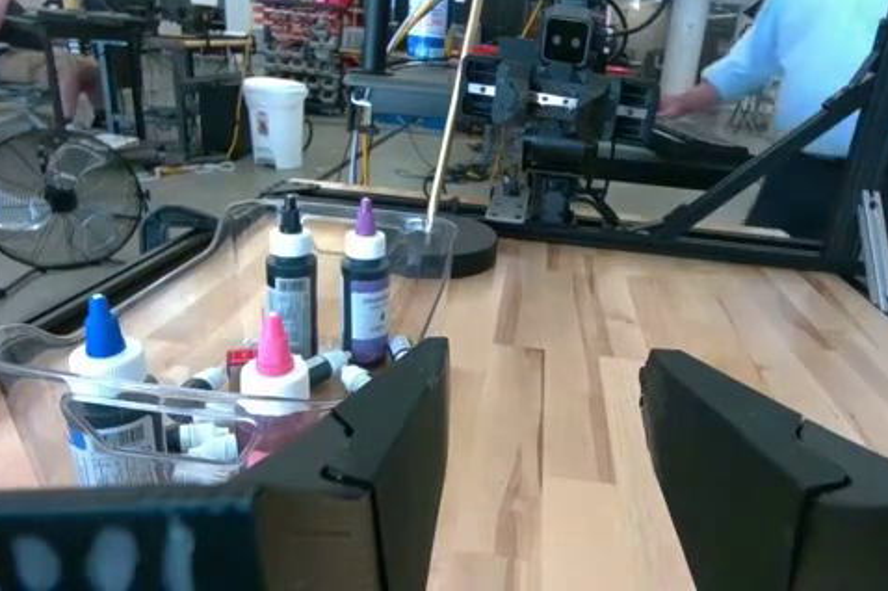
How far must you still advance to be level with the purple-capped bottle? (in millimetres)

242 millimeters

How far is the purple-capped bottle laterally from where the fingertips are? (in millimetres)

87 millimeters left

